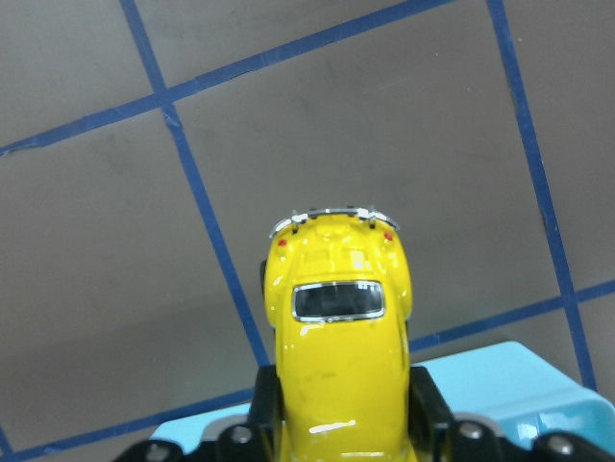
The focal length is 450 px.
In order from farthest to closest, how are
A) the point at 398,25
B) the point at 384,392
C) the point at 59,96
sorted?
1. the point at 59,96
2. the point at 398,25
3. the point at 384,392

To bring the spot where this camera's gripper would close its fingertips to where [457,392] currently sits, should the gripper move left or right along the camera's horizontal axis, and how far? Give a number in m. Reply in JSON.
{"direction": "right", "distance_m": 0.084}

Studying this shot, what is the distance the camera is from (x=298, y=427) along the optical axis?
131mm

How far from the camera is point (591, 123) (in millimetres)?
312

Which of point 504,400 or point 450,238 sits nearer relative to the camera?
point 504,400

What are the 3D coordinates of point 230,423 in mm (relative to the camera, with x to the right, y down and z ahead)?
(-20, 49, 113)

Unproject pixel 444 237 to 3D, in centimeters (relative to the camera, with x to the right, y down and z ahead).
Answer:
(10.0, 0.5, 33.1)

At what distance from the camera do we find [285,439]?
0.132 metres

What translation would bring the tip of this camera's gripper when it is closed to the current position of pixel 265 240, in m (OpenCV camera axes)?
(-0.045, -0.051, 0.179)

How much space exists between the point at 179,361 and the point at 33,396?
0.132 m

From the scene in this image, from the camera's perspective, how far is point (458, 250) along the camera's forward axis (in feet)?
1.091

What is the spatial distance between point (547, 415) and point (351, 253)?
0.606 ft

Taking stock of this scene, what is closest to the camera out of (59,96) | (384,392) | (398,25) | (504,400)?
(384,392)

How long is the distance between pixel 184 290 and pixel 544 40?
1.035 ft

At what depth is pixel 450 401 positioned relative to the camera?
11.01 inches

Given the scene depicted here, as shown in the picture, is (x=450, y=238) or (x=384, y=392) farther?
(x=450, y=238)

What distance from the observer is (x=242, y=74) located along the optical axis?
1.046 ft

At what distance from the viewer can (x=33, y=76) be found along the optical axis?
327 mm

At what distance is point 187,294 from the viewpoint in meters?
0.350

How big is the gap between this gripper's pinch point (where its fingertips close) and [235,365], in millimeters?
217

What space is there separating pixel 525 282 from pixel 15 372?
1.365 ft

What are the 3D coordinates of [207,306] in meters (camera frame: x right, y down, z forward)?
(-0.080, 0.059, 0.351)

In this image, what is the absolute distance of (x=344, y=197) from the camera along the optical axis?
1.083ft

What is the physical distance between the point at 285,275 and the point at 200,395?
263 millimetres

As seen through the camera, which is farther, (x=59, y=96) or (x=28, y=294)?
(x=28, y=294)

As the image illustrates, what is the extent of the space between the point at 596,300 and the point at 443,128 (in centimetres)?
17.4

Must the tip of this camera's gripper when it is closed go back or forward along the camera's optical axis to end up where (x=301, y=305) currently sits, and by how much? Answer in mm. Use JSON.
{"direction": "back", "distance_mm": 26}
